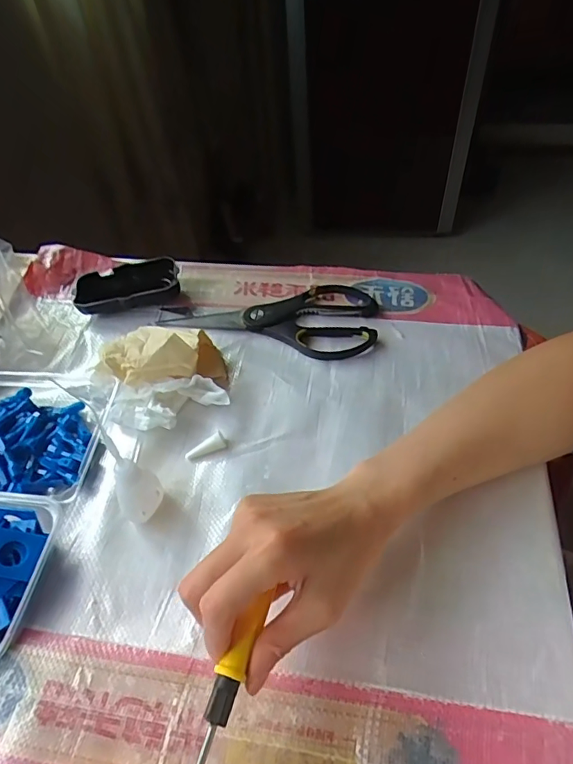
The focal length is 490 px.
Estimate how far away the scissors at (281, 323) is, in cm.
50.4
